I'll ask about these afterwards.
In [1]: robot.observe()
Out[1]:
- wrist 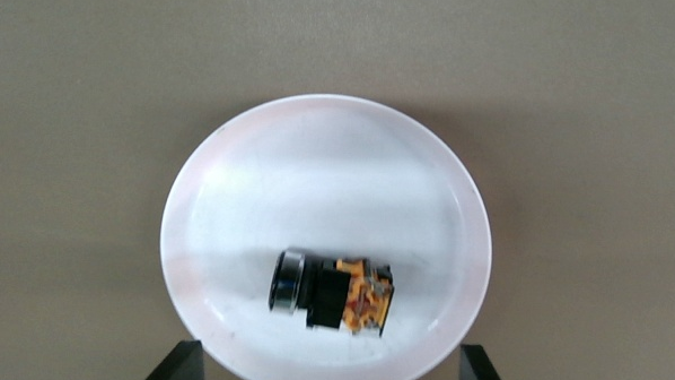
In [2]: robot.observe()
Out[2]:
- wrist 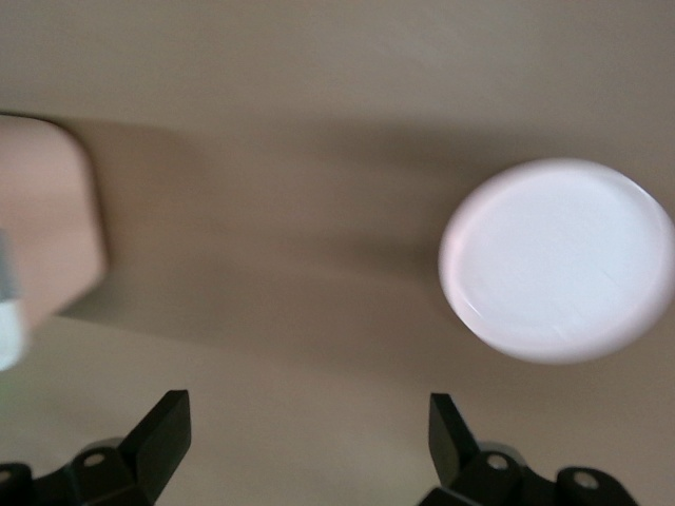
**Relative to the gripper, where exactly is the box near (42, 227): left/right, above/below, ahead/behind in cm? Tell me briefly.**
26.2 cm to the left, 6.0 cm up and 22.1 cm forward, relative to the hand.

